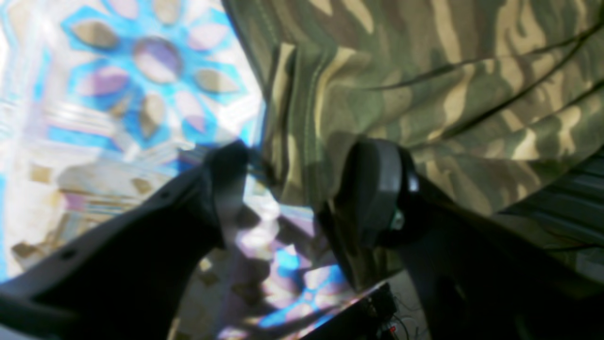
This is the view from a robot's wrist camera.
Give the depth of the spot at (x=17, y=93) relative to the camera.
8.3cm
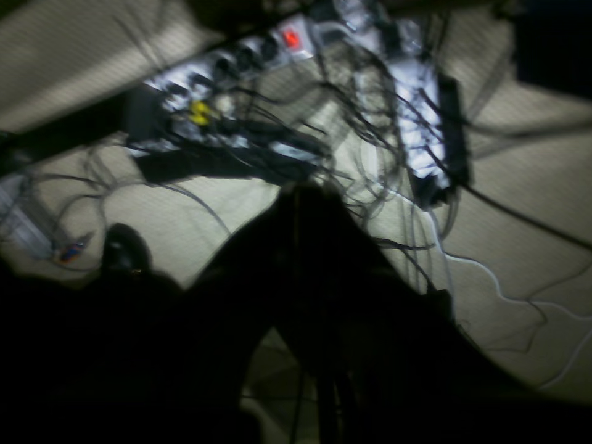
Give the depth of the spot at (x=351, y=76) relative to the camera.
61.5cm
